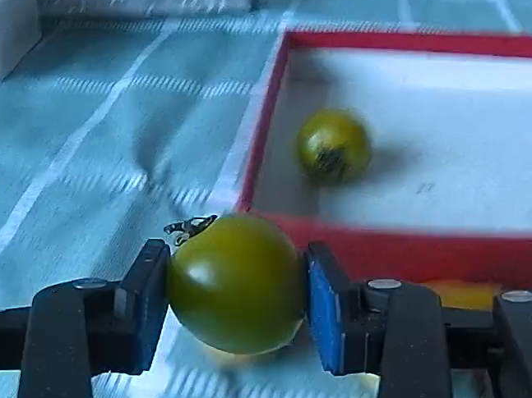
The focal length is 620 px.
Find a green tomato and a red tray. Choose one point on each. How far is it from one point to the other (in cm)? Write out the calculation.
Green tomato: at (235, 285), depth ≈ 12.8 cm
Red tray: at (487, 129), depth ≈ 30.9 cm
Gap across the image ≈ 13.6 cm
Depth gap = 30.9 − 12.8 = 18.1 cm
Distance = √(gap across the image² + depth gap²) = √(13.6² + 18.1²) = 22.6 cm
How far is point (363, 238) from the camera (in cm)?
19.8
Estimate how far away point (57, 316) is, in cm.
8.8
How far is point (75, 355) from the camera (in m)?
0.077
